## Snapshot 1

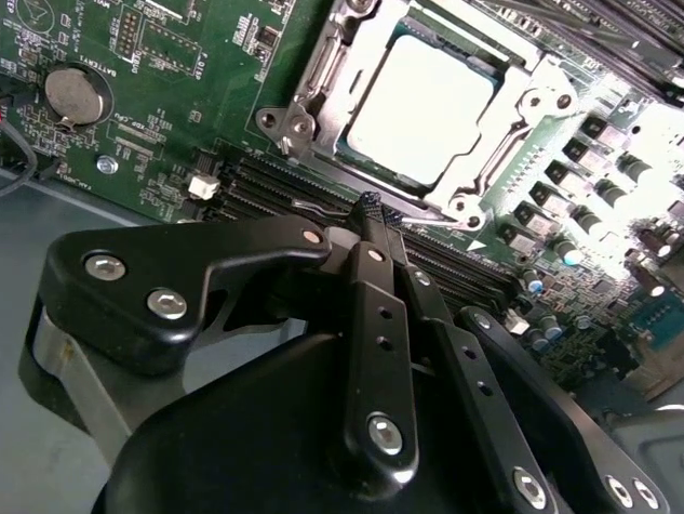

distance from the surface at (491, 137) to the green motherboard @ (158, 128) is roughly 126 mm
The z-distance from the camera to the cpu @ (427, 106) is 151 mm.
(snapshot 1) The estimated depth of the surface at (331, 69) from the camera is 147 mm.
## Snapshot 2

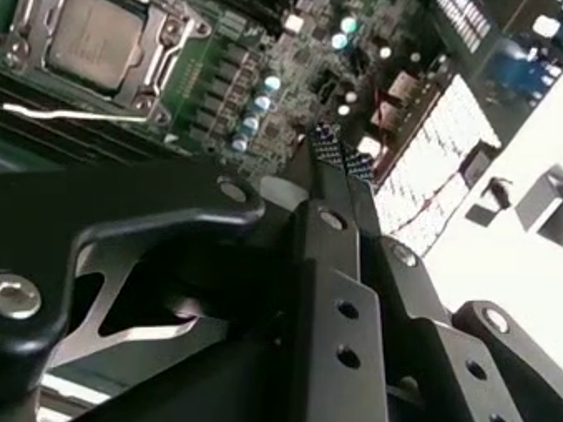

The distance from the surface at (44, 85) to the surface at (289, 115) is 135 mm.
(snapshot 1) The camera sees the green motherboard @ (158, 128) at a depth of 164 mm.
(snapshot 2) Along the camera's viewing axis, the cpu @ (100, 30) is 334 mm out.
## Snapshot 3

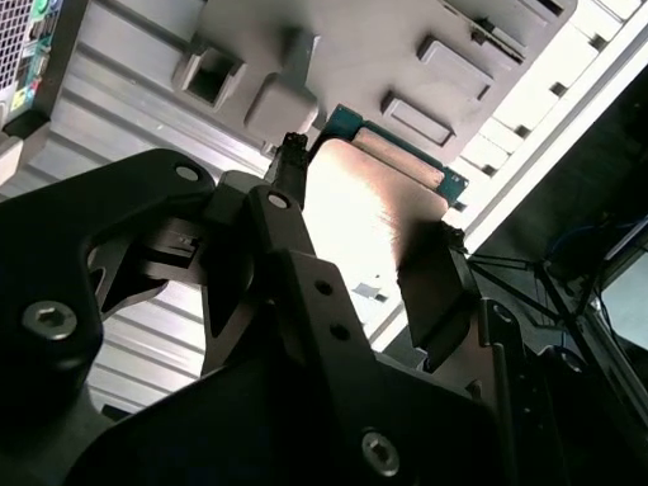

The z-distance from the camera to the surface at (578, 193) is 1338 mm.
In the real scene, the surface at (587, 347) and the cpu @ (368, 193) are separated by 1158 mm, point to point.
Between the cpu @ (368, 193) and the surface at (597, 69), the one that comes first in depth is the cpu @ (368, 193).
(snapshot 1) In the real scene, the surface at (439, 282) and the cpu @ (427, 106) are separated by 81 mm, point to point.
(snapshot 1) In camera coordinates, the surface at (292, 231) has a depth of 110 mm.
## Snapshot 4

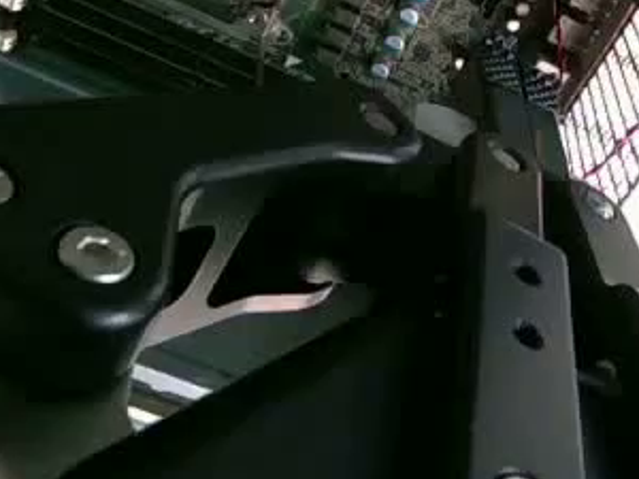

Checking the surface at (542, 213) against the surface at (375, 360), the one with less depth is the surface at (375, 360).
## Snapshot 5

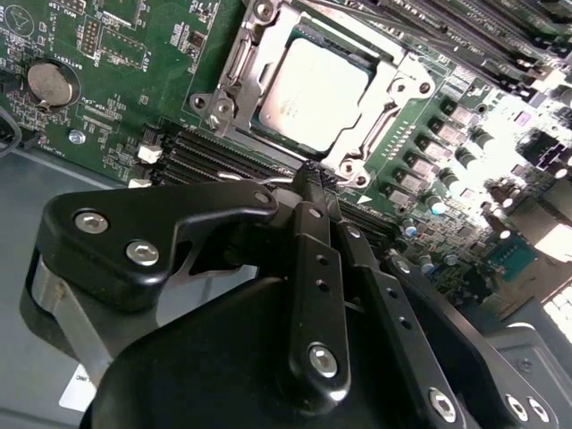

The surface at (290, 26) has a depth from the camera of 150 mm.
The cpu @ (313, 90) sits 163 mm from the camera.
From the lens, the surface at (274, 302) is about 81 mm away.
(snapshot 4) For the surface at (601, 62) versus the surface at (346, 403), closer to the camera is the surface at (346, 403).
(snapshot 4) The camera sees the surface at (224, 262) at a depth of 105 mm.
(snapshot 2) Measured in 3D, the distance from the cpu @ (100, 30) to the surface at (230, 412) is 296 mm.
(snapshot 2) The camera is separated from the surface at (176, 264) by 106 mm.
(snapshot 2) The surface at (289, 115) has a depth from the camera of 364 mm.
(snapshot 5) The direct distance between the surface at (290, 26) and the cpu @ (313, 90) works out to 29 mm.
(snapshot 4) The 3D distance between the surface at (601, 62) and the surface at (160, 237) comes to 272 mm.
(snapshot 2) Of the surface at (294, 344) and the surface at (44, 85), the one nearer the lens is the surface at (294, 344).
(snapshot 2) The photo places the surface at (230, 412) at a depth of 75 mm.
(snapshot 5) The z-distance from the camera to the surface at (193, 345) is 63 mm.
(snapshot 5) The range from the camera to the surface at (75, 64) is 166 mm.
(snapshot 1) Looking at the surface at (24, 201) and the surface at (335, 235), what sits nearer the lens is the surface at (335, 235).
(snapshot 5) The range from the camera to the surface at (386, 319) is 81 mm.
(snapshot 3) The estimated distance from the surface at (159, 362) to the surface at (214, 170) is 244 mm.
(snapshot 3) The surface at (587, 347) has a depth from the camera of 1115 mm.
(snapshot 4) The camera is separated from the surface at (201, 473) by 66 mm.
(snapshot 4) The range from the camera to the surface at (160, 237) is 82 mm.
